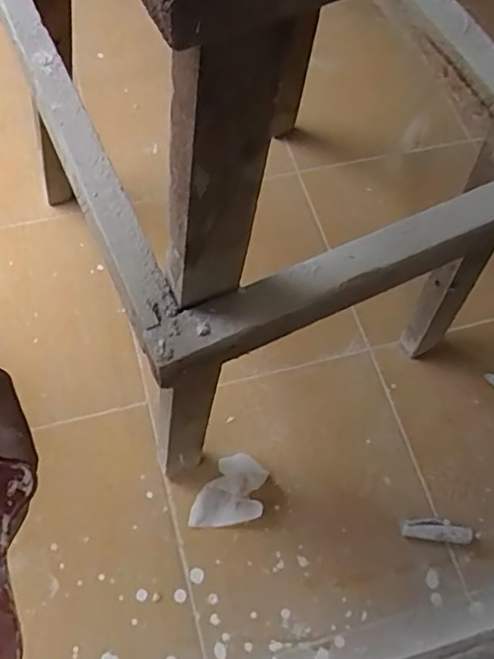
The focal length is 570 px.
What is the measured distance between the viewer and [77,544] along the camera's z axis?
2.784ft

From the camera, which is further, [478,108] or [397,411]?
[397,411]

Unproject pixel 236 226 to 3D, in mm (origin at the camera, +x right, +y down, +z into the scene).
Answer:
(-8, -78, 420)

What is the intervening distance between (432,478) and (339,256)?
0.554 metres

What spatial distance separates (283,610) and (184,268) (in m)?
0.612

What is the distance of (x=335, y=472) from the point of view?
0.935 m

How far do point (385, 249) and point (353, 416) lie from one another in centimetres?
49.4

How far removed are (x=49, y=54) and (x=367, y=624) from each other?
85.8 centimetres

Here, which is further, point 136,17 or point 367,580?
point 136,17

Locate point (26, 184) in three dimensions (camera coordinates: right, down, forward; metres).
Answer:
(-0.424, -0.278, 1.045)

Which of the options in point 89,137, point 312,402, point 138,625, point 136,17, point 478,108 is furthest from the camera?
point 136,17

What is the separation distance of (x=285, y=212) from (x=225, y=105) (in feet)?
3.045

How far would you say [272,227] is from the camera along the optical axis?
125.9 centimetres

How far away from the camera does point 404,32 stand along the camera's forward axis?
0.716 metres

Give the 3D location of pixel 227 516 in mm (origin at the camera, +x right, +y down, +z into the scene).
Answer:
(-32, 282, 873)

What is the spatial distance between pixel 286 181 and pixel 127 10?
1.618 ft

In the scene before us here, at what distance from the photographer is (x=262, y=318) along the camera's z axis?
49.3 centimetres

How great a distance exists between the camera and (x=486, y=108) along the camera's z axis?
2.125 ft

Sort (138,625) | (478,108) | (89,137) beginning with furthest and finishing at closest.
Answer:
1. (138,625)
2. (478,108)
3. (89,137)

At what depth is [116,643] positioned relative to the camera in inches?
31.79

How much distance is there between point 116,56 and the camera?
3.849ft

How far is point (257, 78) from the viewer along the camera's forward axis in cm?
29.9
